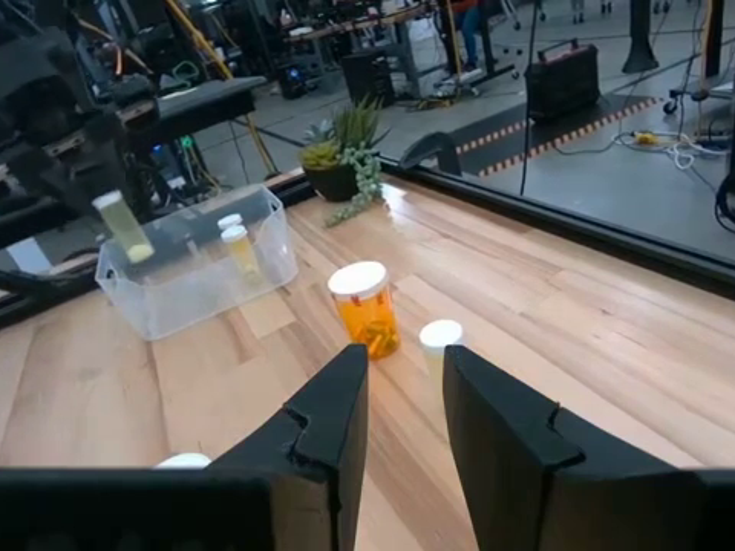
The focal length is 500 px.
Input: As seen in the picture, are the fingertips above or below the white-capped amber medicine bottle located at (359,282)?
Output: below
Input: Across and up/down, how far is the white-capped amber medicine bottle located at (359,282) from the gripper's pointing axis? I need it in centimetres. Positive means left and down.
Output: [1.6, 7.8]
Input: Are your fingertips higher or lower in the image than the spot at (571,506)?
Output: higher
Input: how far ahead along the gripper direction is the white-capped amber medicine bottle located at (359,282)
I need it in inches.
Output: 10.0
